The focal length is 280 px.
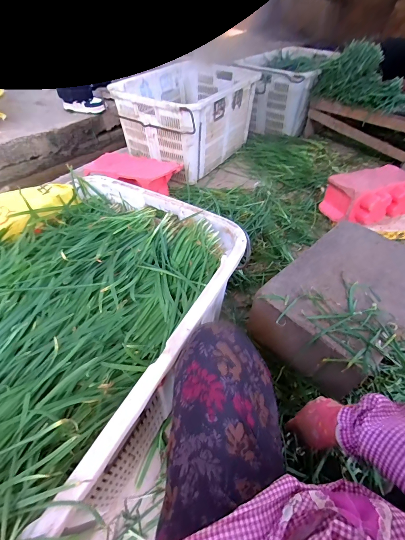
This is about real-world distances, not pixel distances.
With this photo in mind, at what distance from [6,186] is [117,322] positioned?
1501 millimetres

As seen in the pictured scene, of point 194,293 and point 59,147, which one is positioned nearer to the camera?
point 194,293

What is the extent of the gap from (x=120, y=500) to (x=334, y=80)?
70.17 inches

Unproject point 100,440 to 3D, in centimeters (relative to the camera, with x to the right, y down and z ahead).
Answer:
(-12.6, 21.2, 34.2)

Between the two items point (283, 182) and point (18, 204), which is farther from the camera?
point (283, 182)

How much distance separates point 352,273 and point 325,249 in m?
0.097

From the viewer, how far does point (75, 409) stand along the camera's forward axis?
402mm

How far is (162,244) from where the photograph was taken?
0.589m

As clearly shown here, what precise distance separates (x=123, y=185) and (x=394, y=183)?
1.024 m

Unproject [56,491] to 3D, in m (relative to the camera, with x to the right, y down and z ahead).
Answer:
(-0.161, 0.245, 0.305)

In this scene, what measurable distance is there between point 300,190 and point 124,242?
0.984m

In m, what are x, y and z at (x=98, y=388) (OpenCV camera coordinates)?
(-0.154, 0.176, 0.415)

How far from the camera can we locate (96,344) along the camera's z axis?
1.474 ft

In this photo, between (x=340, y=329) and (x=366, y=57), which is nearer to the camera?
(x=340, y=329)

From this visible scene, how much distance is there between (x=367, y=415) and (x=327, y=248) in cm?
47.4

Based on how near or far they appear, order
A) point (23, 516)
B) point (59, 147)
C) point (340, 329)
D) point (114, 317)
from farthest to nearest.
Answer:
point (59, 147)
point (340, 329)
point (114, 317)
point (23, 516)

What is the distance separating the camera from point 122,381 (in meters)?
0.433

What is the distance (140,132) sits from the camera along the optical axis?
127.6 cm

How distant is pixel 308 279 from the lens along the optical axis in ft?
2.280

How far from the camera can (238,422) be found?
0.349 m

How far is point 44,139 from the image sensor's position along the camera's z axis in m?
1.563

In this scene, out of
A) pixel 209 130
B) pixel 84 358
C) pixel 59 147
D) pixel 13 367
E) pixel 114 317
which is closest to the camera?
pixel 13 367

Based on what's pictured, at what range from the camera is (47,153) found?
161.9 cm
